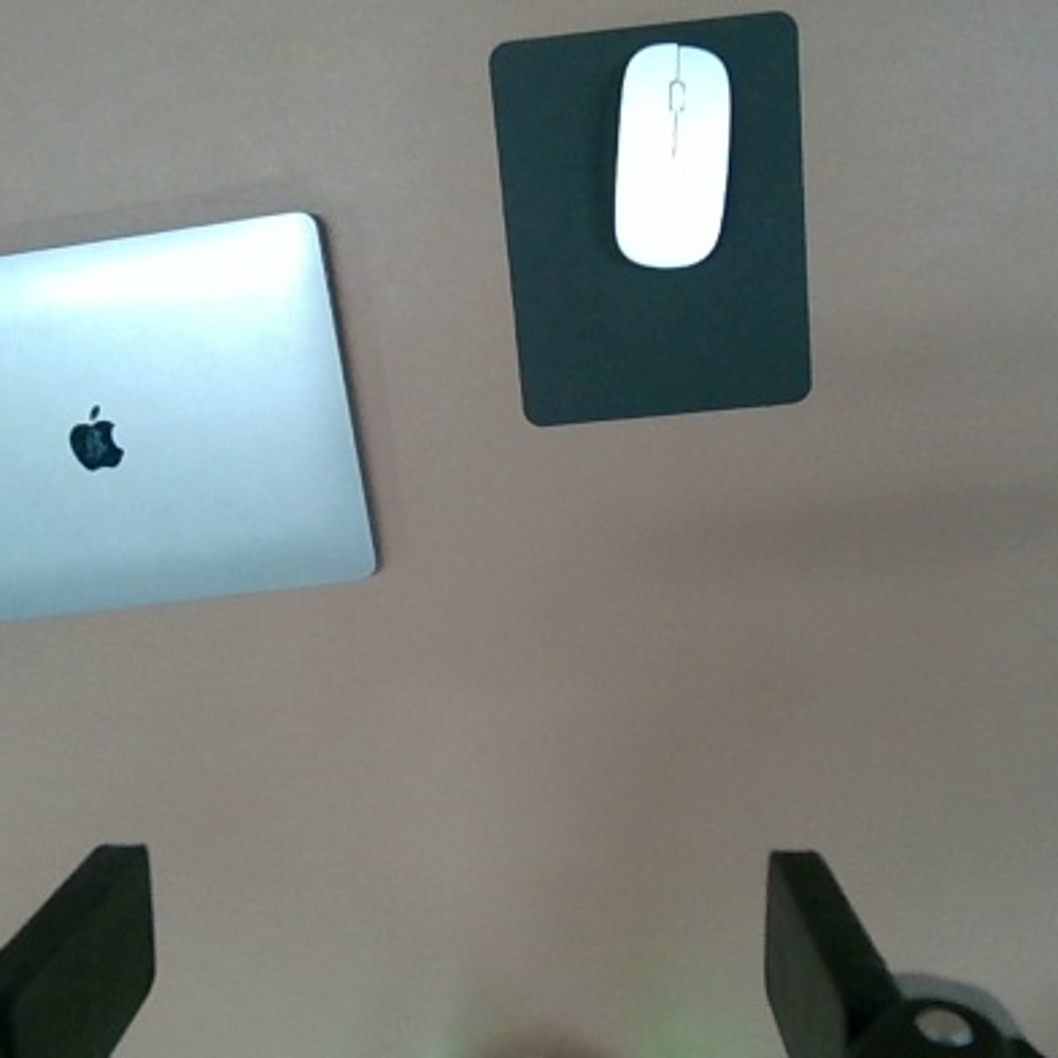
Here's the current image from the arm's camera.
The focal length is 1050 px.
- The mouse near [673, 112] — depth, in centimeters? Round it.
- 53 centimeters
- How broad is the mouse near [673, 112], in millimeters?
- 58 millimeters
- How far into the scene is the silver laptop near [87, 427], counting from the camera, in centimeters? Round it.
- 61 centimeters
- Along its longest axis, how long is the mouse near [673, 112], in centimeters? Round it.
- 11 centimeters
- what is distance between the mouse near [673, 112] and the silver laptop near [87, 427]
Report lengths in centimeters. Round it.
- 37 centimeters
